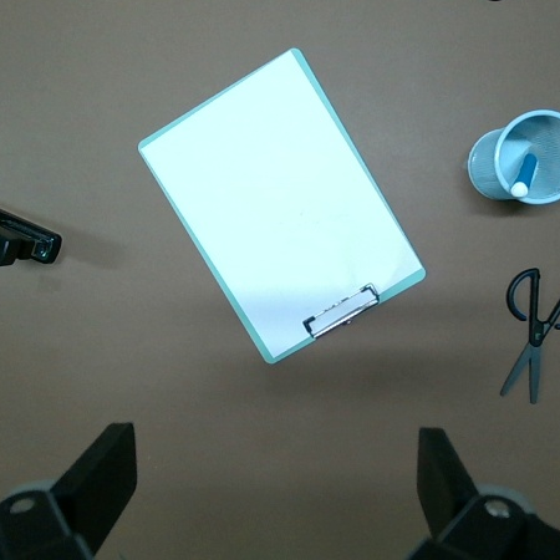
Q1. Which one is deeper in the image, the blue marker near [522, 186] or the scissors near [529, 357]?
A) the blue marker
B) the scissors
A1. B)

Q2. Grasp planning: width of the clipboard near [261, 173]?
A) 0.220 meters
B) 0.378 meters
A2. A)

